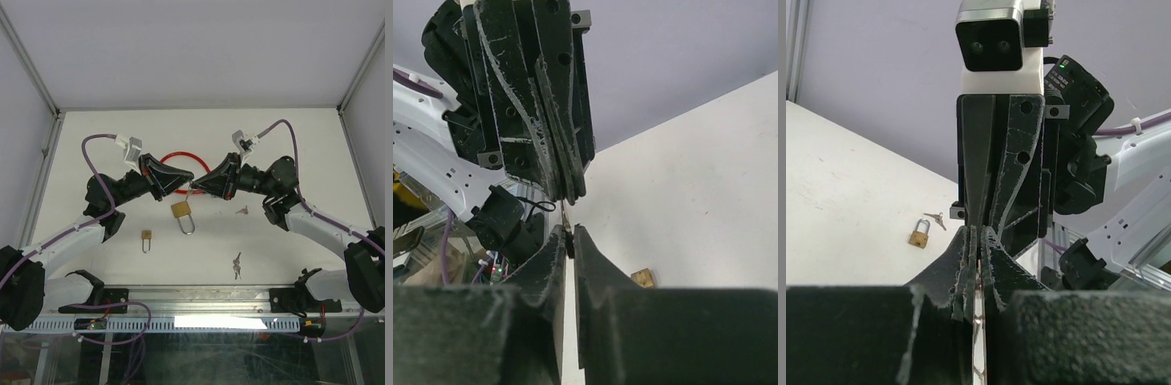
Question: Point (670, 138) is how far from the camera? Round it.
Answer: 63 centimeters

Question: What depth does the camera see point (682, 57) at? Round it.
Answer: 69 centimeters

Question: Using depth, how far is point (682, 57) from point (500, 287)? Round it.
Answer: 76 centimeters

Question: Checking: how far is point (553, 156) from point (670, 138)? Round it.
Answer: 54 centimeters

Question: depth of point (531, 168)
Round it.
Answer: 18 centimeters

